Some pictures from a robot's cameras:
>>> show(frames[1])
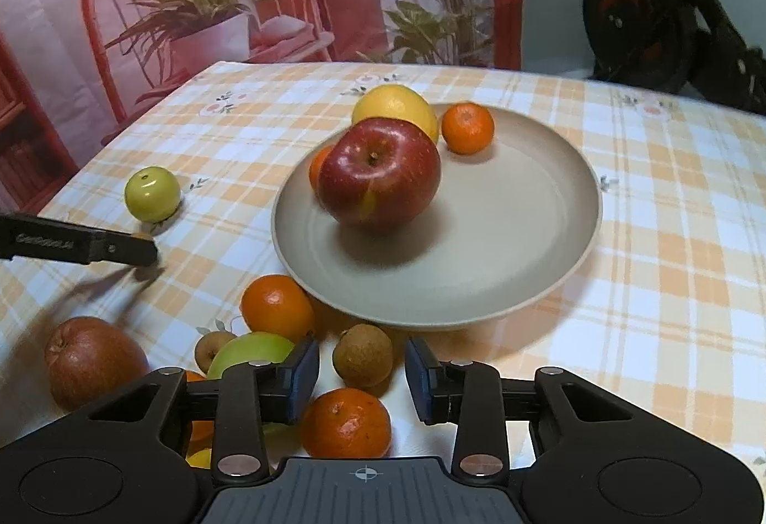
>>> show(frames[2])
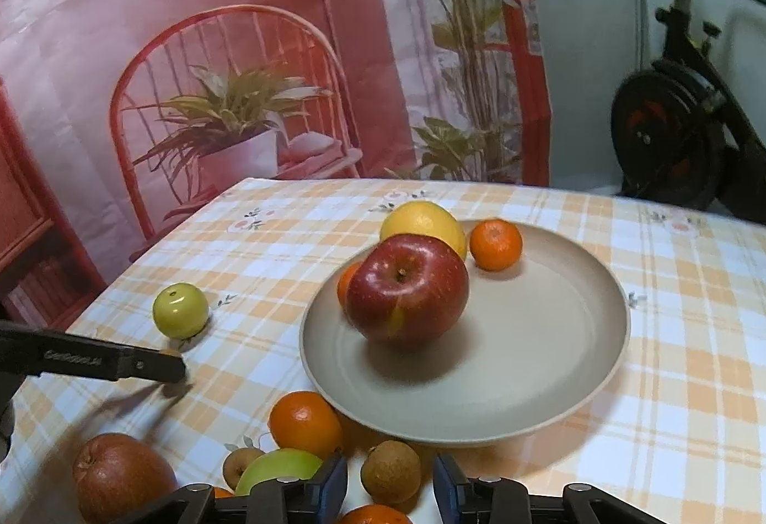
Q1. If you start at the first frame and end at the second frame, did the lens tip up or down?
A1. up

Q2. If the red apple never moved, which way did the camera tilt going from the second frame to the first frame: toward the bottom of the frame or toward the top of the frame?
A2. toward the bottom of the frame

